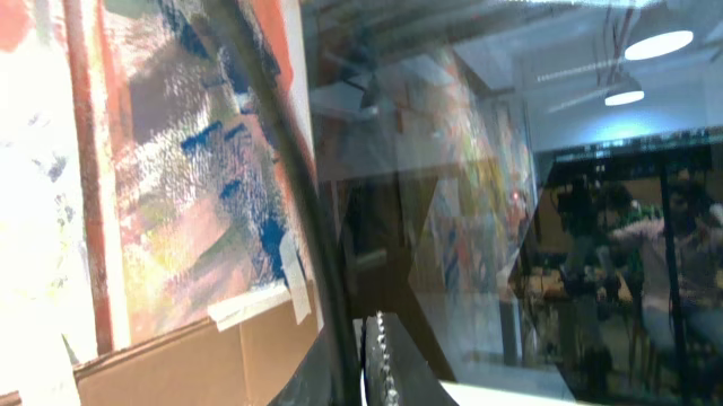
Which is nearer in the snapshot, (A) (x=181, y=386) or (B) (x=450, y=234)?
(A) (x=181, y=386)

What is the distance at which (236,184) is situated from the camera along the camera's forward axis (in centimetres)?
69.9

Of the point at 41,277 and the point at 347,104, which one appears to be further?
the point at 347,104

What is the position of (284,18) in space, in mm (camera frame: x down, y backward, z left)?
(-419, -826, 181)

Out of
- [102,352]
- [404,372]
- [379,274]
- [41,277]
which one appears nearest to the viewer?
[404,372]

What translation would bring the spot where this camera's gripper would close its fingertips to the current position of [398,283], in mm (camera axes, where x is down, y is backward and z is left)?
(146, -727, -77)

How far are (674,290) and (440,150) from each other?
1.533 feet

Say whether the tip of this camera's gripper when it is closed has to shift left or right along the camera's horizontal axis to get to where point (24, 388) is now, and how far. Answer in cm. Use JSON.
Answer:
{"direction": "left", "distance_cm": 39.1}

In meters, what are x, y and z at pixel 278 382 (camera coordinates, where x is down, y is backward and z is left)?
(0.361, -0.734, 0.172)

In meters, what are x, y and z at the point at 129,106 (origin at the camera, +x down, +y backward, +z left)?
(-0.146, -0.546, 0.352)

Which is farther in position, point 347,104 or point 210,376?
point 347,104

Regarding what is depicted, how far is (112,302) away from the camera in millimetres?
505

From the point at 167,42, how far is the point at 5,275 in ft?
1.34

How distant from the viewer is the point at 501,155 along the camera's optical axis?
2.366 feet

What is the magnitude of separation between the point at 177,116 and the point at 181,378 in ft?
1.39

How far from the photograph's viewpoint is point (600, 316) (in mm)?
629

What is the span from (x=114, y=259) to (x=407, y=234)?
1.769ft

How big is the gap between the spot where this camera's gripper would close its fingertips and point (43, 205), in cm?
53.5

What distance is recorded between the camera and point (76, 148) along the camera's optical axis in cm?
48.4

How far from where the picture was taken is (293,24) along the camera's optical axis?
850mm

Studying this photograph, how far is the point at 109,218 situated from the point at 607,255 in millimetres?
789

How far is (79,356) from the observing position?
0.47 m

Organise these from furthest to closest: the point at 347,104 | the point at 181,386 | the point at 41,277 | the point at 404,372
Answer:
the point at 347,104 → the point at 181,386 → the point at 41,277 → the point at 404,372

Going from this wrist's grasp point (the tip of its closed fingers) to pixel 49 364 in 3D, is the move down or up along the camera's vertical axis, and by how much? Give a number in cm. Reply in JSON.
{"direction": "down", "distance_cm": 16.3}

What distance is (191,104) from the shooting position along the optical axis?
24.94 inches

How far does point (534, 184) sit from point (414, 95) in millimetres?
323

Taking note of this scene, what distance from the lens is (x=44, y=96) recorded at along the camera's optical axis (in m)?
0.46
